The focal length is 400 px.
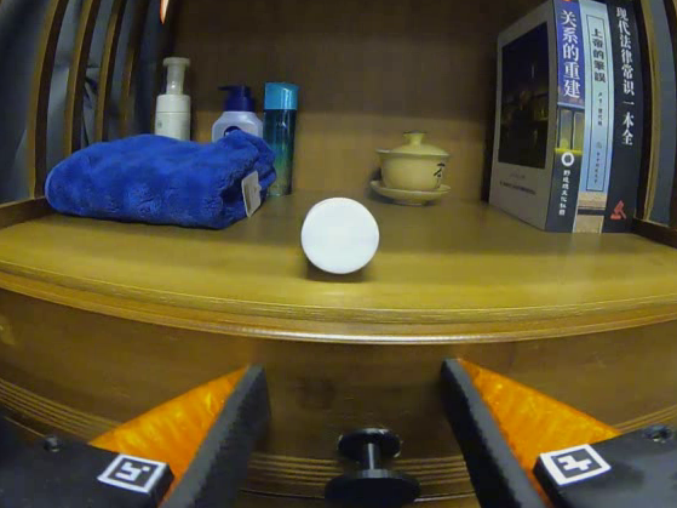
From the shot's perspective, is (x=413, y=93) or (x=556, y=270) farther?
(x=413, y=93)

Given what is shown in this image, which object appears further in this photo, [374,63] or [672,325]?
[374,63]

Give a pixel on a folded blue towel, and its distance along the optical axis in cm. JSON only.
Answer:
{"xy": [158, 178], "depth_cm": 29.6}

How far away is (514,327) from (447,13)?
0.538 metres

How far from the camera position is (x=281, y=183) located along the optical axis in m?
0.504

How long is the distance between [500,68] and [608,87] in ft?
0.607

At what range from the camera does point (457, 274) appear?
8.43 inches

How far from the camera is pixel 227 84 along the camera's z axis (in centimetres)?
52.5

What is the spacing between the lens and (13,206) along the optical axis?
0.262 metres

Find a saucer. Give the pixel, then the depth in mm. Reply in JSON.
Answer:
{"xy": [409, 197], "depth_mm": 457}

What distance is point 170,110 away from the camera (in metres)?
0.488

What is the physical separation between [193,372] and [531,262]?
210 mm

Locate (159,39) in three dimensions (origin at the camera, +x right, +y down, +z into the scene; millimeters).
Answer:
(-267, -346, 452)

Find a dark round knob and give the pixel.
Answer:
(369, 468)

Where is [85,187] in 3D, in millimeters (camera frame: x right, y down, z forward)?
(-229, -62, 301)

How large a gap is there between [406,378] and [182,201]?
23.0cm

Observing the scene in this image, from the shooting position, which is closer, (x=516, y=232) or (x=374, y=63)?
(x=516, y=232)

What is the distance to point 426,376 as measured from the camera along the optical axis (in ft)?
0.510

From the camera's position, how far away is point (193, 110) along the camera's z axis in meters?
0.543

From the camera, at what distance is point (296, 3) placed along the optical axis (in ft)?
1.545
